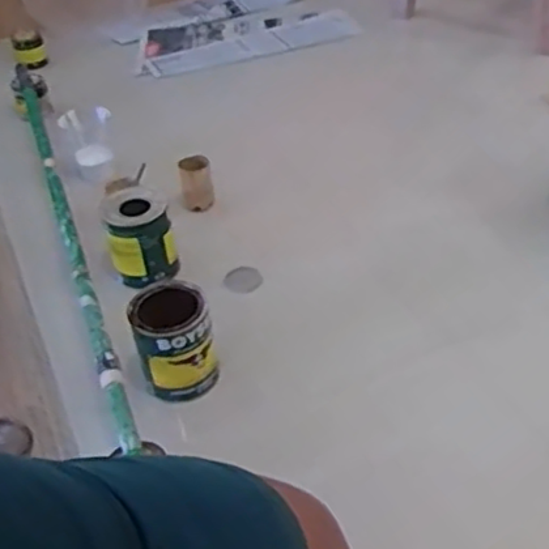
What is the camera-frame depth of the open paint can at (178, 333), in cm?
106.7
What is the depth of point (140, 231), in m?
1.18
